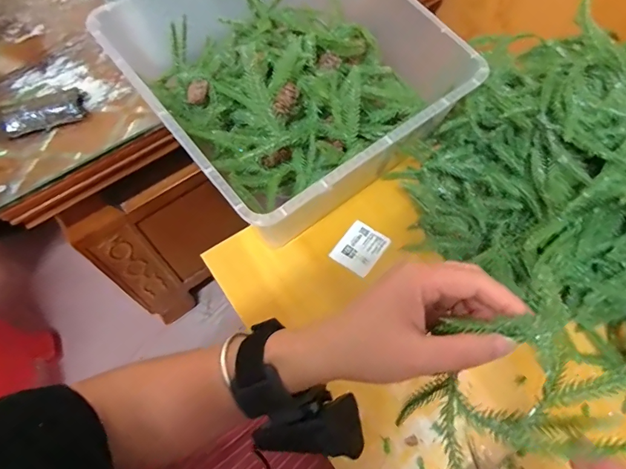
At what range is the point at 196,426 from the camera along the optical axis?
29.1 cm

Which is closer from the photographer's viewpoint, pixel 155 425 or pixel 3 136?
pixel 155 425

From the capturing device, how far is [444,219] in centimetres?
43.8

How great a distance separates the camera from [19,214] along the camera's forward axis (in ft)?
1.779

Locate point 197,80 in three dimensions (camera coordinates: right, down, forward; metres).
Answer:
(-0.120, -0.162, 0.448)

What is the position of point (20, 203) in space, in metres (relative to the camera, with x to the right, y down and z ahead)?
(-0.353, -0.038, 0.527)

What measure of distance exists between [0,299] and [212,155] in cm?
92.3

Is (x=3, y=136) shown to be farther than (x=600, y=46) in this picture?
Yes

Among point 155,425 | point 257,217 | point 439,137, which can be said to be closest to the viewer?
point 155,425

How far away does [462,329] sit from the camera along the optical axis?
22.5cm

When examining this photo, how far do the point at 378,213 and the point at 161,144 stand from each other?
12.54 inches

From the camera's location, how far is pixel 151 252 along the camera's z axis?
0.766 meters

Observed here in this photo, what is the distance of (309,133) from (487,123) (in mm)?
205

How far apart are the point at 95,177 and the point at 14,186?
8.7cm

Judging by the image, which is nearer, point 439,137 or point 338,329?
point 338,329

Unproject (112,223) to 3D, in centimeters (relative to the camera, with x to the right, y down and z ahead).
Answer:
(-31.1, -1.7, 67.1)

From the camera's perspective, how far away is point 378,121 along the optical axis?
17.86 inches

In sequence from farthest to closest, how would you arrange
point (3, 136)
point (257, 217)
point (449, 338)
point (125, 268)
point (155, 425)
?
point (125, 268) > point (3, 136) > point (257, 217) > point (155, 425) > point (449, 338)

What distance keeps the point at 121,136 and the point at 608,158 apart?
1.789 ft

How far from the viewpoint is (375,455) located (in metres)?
0.375

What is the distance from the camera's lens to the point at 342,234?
0.495 metres

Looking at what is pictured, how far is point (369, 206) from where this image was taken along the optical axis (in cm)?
51.2

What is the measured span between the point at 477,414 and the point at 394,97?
1.076 feet
